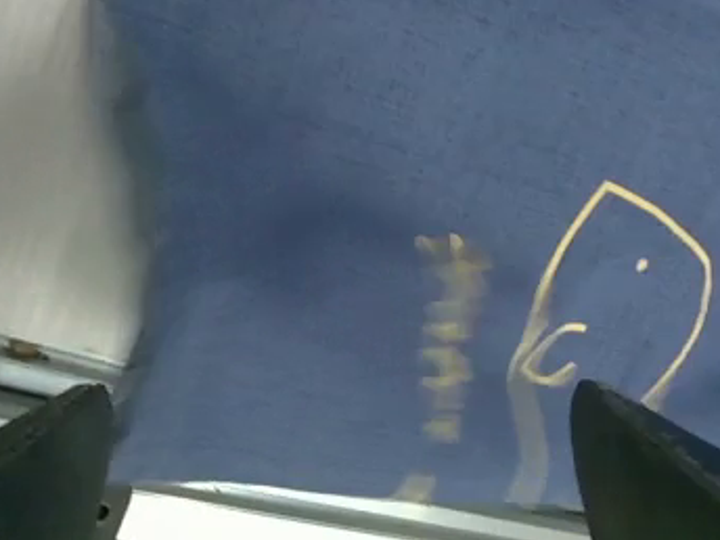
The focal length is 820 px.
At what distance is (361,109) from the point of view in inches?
11.51

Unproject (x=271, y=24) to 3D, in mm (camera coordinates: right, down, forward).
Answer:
(-29, -80, 268)

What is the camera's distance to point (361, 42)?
28.4 cm

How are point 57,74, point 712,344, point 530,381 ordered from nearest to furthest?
point 57,74 → point 530,381 → point 712,344

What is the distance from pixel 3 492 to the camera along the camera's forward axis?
10.0 cm

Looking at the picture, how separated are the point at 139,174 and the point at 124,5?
52 millimetres

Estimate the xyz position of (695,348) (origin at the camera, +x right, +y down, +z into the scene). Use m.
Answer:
(0.168, 0.039, 0.413)

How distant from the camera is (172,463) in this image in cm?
30.2

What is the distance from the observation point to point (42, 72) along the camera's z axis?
0.243 m

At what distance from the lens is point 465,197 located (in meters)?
0.324

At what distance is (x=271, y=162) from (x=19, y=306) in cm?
9.6

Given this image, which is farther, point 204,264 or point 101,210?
point 204,264

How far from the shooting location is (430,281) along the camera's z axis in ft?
1.078

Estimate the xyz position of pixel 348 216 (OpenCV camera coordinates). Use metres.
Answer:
(-0.004, -0.020, 0.304)

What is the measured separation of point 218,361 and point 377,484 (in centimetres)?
9.9

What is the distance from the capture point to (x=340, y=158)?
29.4 centimetres

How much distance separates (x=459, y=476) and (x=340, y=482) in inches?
2.36

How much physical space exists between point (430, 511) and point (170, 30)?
23.6cm

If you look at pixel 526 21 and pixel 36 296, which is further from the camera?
pixel 526 21

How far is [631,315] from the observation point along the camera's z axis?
0.384 meters

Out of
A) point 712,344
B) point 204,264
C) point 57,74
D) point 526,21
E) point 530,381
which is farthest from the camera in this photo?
point 712,344

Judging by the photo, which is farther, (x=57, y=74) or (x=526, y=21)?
(x=526, y=21)
